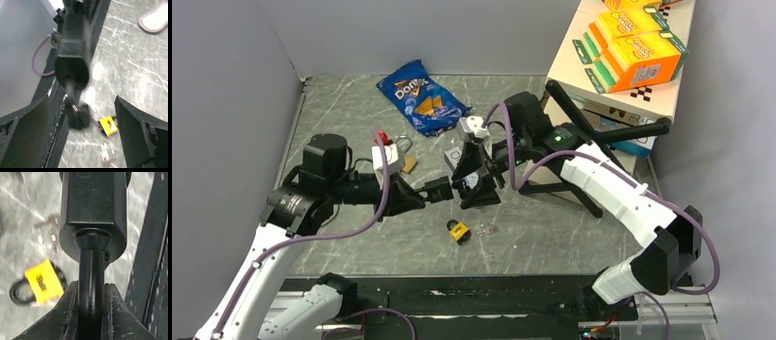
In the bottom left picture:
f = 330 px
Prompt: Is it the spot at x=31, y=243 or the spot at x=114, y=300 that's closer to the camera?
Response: The nearer one is the spot at x=114, y=300.

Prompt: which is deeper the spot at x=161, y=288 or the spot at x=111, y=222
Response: My answer is the spot at x=161, y=288.

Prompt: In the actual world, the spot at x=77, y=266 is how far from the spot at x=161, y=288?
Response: Around 12.2 centimetres, point to point.

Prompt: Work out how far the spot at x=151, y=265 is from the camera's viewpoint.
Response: Approximately 46.2 centimetres.

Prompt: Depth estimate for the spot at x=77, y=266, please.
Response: Its depth is about 44.6 centimetres.

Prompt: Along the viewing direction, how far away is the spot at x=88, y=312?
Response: About 10.5 centimetres.

